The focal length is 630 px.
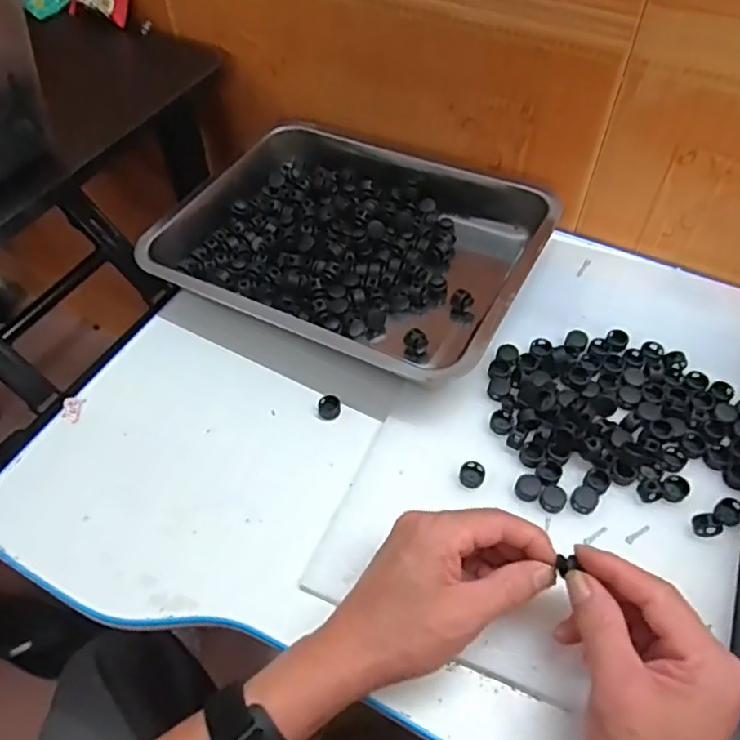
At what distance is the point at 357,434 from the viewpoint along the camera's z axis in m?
0.477

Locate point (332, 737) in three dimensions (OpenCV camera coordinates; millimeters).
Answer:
(-54, 526, 905)

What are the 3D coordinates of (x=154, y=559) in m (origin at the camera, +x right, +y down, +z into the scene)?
(-0.144, 0.127, 0.425)

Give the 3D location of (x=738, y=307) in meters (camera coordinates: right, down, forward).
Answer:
(0.315, -0.053, 0.540)

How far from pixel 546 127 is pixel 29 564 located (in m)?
0.524

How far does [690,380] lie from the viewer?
47.8 cm

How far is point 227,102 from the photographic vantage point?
705mm

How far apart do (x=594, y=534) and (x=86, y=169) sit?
48.5cm

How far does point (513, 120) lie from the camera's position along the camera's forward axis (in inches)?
21.82

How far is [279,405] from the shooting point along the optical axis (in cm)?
50.0

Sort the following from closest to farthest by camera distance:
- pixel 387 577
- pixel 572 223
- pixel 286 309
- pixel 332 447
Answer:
pixel 387 577 < pixel 332 447 < pixel 286 309 < pixel 572 223

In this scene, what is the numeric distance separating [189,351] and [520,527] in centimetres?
31.0

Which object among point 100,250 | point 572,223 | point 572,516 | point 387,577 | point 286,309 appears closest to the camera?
point 387,577

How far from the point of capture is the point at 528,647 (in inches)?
15.04

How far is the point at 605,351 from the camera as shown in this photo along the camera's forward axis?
0.499 metres

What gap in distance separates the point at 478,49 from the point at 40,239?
4.024 feet

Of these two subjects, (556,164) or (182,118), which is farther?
(182,118)

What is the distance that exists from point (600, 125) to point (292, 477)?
0.375 m

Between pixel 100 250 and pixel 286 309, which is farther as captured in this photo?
pixel 100 250

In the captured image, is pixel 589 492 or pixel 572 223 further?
pixel 572 223

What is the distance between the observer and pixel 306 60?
0.627m

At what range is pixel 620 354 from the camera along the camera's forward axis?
49.6 centimetres

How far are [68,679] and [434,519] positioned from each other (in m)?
0.460
